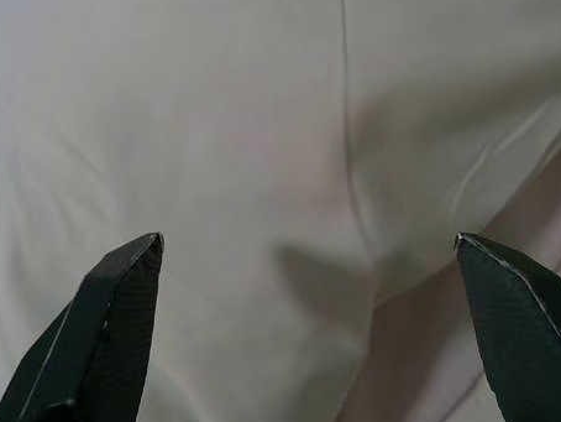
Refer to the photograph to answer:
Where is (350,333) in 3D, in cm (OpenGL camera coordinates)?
(2.2, -3.9, -16.4)

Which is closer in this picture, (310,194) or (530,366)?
(530,366)

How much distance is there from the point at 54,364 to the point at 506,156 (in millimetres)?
142

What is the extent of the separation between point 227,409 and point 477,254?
0.327 feet

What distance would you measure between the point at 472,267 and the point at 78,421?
79 mm

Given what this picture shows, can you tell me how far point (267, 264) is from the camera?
0.155 m

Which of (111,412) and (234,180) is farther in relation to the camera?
(234,180)

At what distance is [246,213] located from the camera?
15.7 cm

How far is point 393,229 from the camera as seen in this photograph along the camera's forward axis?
0.500 feet

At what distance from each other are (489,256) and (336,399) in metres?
0.095

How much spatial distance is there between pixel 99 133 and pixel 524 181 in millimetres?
146

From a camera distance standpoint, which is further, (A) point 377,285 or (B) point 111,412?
(A) point 377,285

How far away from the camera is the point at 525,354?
0.086m

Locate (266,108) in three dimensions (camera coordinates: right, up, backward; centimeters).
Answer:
(-0.4, 3.1, -14.8)

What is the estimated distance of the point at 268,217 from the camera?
0.507ft

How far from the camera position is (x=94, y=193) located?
0.171 m

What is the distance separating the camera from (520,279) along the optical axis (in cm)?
8.9

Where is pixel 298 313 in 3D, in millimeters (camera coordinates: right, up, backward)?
(5, -32, -157)

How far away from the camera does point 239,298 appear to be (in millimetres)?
161

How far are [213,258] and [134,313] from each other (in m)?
0.074

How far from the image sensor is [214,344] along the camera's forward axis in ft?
0.544
